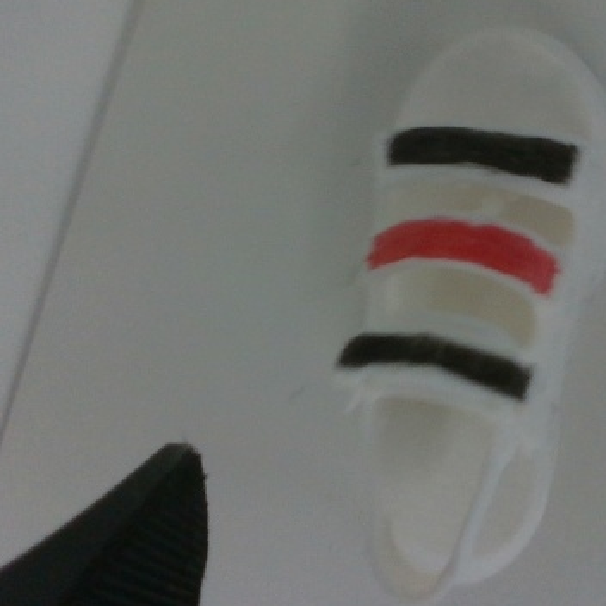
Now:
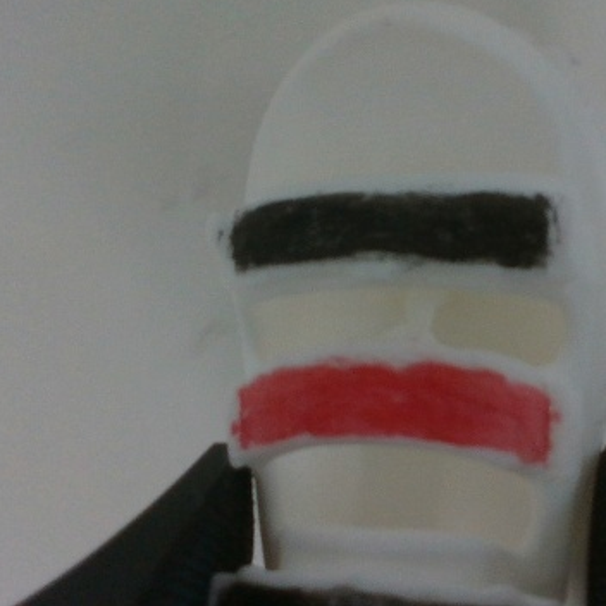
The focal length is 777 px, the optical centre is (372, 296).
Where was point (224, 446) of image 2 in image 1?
on the gripper
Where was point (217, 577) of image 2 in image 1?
on the gripper
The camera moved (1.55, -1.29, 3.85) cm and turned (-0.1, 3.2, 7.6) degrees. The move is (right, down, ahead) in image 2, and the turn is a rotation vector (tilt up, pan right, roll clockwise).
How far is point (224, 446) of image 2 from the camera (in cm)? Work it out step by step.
In image 1: it moves with the camera, so can't triangulate
Depth ≈ 11.6 cm
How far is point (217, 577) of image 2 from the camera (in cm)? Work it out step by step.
In image 1: it moves with the camera, so can't triangulate
Depth ≈ 9.9 cm
